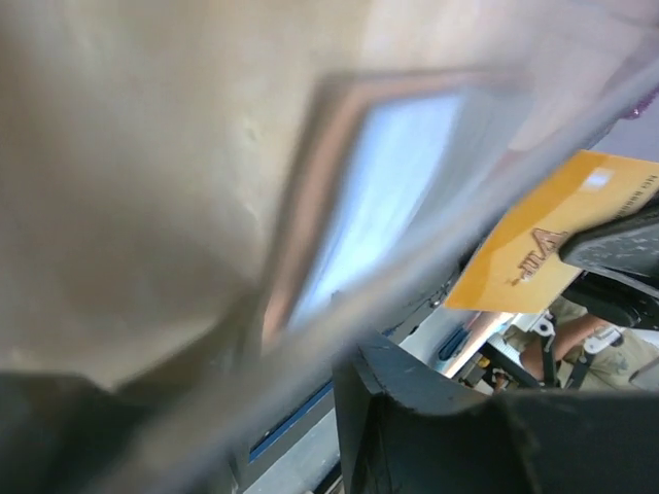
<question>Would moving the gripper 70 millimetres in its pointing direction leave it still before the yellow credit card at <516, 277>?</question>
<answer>No</answer>
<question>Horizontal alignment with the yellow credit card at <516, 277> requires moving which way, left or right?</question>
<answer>Right</answer>
